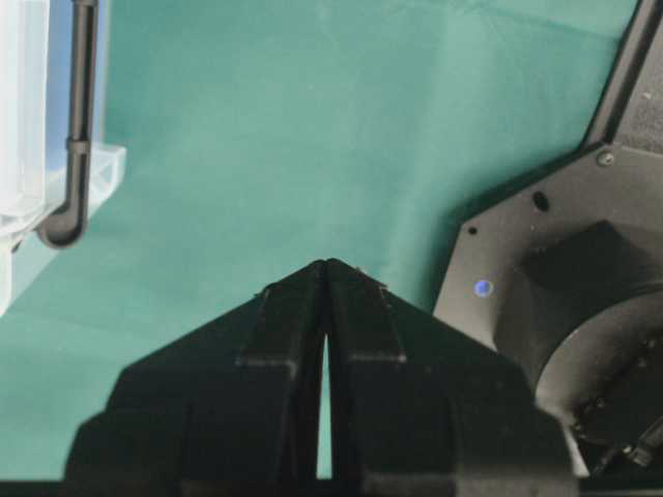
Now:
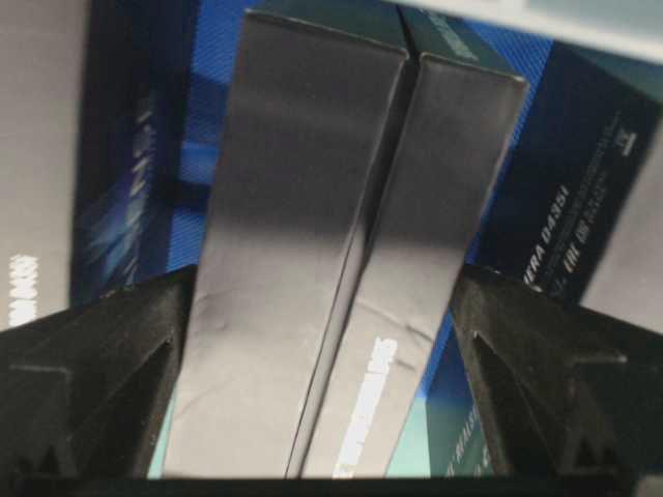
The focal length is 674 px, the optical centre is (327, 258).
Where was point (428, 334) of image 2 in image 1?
out of view
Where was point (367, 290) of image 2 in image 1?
out of view
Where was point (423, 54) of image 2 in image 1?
out of view
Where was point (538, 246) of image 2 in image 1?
out of view
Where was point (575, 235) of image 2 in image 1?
out of view
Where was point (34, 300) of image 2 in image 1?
out of view
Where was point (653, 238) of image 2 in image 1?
out of view
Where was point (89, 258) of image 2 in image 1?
out of view
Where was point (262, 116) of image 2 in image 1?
out of view
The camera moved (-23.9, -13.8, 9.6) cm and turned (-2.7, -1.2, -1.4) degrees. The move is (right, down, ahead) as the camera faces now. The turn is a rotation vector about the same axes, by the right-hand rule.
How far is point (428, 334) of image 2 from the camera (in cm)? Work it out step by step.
Same point in image 1: out of view, so can't triangulate
Depth ≈ 14.7 cm
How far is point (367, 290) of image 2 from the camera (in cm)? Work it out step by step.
Same point in image 1: out of view, so can't triangulate
Depth ≈ 14.3 cm
